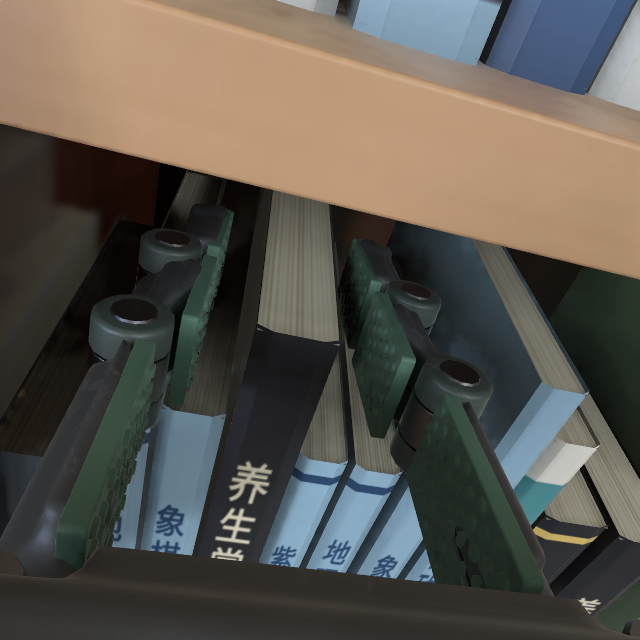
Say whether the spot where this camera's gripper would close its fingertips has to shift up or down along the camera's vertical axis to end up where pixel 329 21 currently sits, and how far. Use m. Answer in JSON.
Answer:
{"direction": "up", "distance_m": 0.037}

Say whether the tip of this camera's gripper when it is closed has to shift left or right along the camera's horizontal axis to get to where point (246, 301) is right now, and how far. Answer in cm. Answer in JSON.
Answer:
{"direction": "left", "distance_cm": 2.0}

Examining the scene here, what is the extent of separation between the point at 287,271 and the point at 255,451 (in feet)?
0.17

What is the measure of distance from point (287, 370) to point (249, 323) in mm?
31

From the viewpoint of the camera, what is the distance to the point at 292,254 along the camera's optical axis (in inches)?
6.56

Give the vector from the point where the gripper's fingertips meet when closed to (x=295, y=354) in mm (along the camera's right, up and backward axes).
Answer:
(4, -20, 32)

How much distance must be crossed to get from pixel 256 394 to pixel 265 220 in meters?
0.08

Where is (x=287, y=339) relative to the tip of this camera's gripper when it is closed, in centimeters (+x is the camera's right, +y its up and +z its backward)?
(0.2, -1.6, 3.5)

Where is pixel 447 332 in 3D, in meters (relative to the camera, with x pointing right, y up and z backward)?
(0.049, -0.005, -0.214)

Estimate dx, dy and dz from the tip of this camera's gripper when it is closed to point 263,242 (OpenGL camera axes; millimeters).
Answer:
(-9, 14, -13)

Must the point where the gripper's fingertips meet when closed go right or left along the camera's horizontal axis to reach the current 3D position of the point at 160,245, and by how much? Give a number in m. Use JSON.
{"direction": "left", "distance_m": 0.030}

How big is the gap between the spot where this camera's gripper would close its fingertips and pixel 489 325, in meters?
0.07

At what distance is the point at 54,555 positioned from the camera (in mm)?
68

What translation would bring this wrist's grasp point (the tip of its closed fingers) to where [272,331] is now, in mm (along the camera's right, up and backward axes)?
(-1, -14, 37)

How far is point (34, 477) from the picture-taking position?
0.264 feet

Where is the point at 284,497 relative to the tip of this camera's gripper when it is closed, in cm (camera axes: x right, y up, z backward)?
(-0.2, -7.0, -1.4)

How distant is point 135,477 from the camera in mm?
158

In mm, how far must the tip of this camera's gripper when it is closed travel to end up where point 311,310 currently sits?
26

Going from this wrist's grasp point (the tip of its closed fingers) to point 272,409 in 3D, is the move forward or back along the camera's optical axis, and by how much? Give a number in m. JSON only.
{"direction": "back", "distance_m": 0.021}

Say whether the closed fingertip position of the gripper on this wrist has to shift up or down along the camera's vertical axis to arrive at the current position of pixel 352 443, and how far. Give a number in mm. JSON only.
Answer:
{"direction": "down", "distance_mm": 52}
